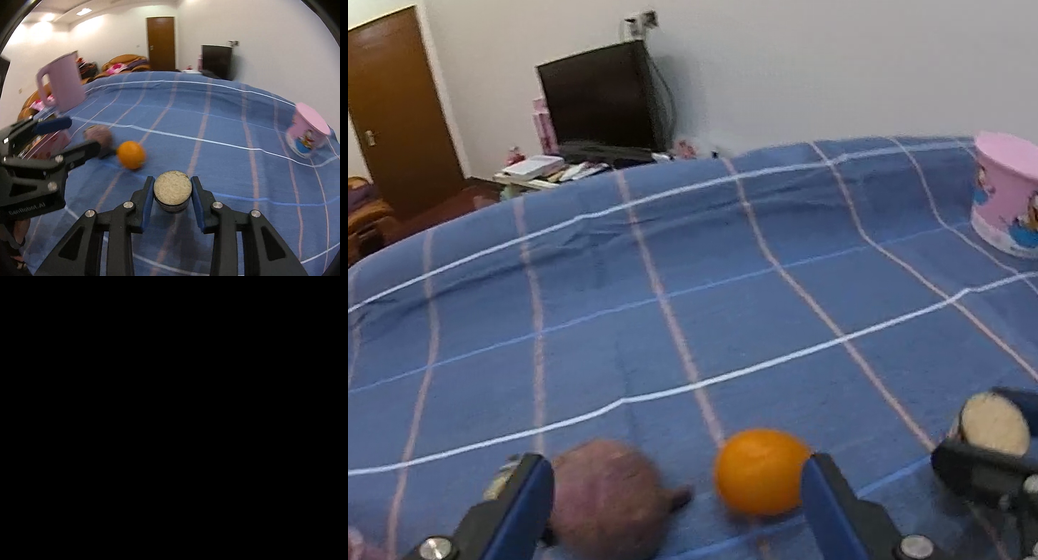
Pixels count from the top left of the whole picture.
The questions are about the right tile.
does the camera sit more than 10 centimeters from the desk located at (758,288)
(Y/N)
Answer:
Y
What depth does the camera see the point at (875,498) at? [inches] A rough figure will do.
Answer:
6 inches
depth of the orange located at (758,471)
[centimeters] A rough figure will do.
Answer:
15 centimeters
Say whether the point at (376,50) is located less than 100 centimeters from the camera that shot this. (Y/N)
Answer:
N
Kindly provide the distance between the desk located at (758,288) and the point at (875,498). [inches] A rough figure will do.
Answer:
7 inches
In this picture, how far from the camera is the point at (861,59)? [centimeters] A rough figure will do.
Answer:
99 centimeters
